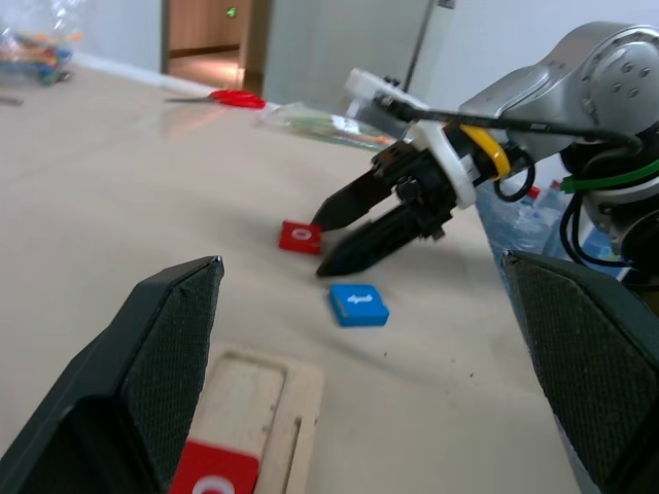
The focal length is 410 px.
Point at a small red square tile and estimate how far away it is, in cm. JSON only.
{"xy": [301, 237], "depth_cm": 30.4}
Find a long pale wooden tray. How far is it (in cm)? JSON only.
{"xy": [259, 400], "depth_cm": 18.2}
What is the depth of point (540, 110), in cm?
25.1
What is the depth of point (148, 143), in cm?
41.6
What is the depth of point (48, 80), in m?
0.504
